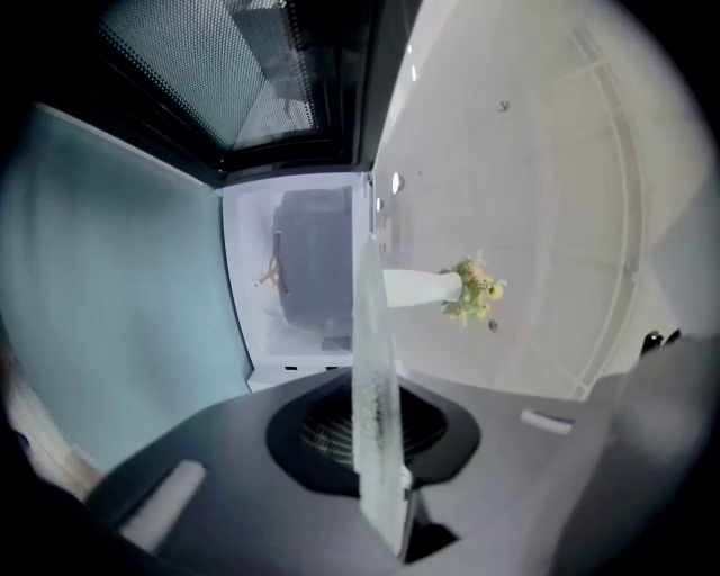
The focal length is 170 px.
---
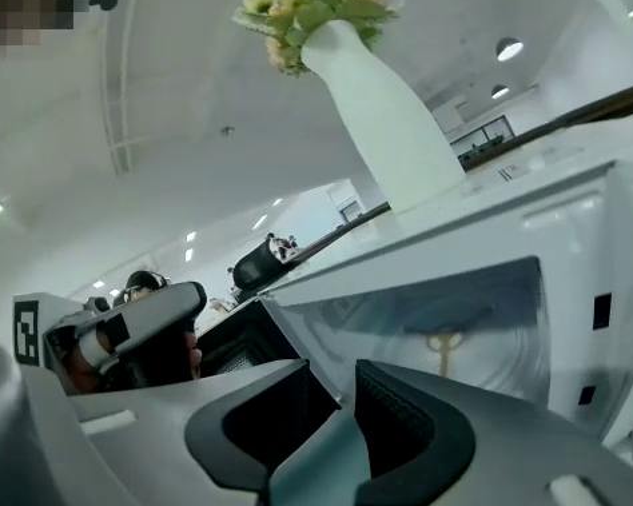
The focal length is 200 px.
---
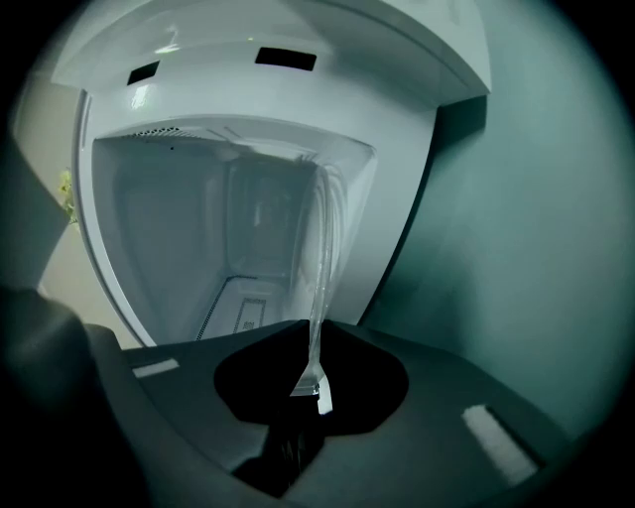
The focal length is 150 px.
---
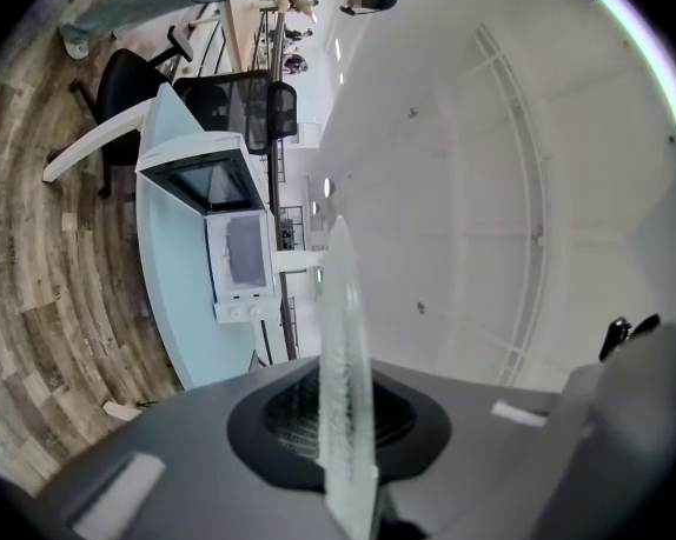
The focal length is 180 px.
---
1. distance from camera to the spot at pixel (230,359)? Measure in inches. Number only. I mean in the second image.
9.7
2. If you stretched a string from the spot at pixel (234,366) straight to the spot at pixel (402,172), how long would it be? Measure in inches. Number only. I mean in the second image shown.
12.7
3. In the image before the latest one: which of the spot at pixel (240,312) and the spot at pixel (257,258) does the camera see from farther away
spot at pixel (257,258)
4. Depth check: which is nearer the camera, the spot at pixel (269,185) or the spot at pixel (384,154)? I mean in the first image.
spot at pixel (269,185)
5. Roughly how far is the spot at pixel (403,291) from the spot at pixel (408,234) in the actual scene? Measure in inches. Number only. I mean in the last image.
48.8
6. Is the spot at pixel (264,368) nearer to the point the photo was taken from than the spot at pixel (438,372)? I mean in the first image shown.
Yep.
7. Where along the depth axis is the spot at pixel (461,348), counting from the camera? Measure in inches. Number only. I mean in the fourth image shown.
96.2
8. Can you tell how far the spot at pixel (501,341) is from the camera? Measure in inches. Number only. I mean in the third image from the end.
7.2
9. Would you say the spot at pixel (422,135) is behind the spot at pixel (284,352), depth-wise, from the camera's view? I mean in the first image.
Yep.
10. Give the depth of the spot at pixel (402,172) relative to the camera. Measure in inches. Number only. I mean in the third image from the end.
7.8
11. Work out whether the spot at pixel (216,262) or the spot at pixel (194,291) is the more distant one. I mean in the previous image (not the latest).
spot at pixel (216,262)
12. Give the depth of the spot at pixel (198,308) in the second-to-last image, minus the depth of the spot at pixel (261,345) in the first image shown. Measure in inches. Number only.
-2.4
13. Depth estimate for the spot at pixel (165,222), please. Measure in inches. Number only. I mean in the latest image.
13.2
